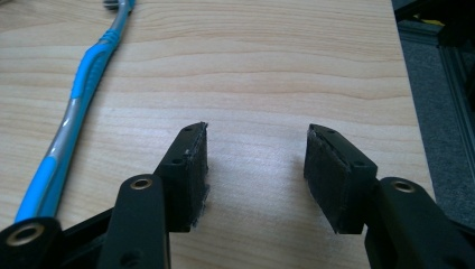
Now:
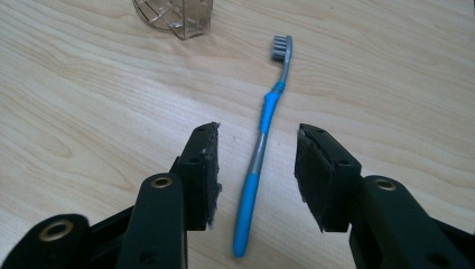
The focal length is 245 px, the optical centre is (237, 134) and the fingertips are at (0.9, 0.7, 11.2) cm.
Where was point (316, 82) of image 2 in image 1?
[171, 23]
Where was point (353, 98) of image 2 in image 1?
[222, 29]
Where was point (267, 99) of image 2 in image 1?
[87, 53]
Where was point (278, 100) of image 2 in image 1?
[109, 53]
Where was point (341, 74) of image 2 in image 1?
[205, 7]
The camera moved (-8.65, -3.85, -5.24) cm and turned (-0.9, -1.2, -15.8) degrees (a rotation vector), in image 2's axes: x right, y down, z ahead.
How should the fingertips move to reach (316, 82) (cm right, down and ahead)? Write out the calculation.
Same point in image 1: (171, 23)
Lens distortion: small
Corrected for the turn = (171, 23) rotated by (0.9, 1.2, 15.8) degrees = (209, 6)
Parallax in x = 209 - 316 = -107 px
Pixels from centre = 209 - 237 = -28 px
Depth = (focal length · move right - pixels from centre · move ahead) / parallax = (245 · (-8.65) - (-28) · (-5.24)) / (-107) = (-2119.25 - 146.72) / (-107) = -2265.97 / (-107) = 21.2 cm
Right of the camera = (x - centre x) · depth / focal length = (316 - 237) · 21.2 / 245 = 6.8 cm
Down from the camera = (y - centre y) · depth / focal length = (82 - 134) · 21.2 / 245 = -4.5 cm
Offset = (right, down, depth) - fingertips = (6.8, -4.5, 21.2) - (0.9, 0.7, 11.2) = (5.9, -5.2, 10.0) cm
If I closed now, would that point be between the fingertips? no
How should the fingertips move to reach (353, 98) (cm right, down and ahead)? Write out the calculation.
Same point in image 1: (222, 29)
Lens distortion: small
Corrected for the turn = (222, 29) rotated by (0.9, 1.2, 15.8) degrees = (257, 25)
Parallax in x = 257 - 353 = -96 px
Pixels from centre = 257 - 237 = 20 px
Depth = (focal length · move right - pixels from centre · move ahead) / parallax = (245 · (-8.65) - 20 · (-5.24)) / (-96) = (-2119.25 - (-104.8)) / (-96) = -2014.45 / (-96) = 21.0 cm
Right of the camera ≈ 10.1 cm
Down from the camera ≈ -3.1 cm
Offset = (right, down, depth) - fingertips = (10.1, -3.1, 21.0) - (0.9, 0.7, 11.2) = (9.2, -3.8, 9.8) cm
If I closed now, would that point be between the fingertips? no
